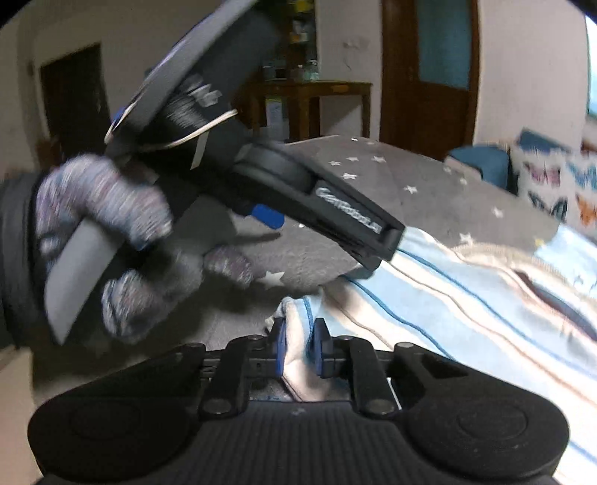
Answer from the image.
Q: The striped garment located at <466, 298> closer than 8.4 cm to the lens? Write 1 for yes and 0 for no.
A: 0
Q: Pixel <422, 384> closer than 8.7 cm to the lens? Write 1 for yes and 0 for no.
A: 1
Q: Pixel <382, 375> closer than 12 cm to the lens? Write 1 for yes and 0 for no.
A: 1
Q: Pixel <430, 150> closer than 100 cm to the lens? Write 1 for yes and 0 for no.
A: 0
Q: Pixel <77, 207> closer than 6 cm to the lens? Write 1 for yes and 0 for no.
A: 0
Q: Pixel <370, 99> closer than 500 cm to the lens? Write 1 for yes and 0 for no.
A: 1
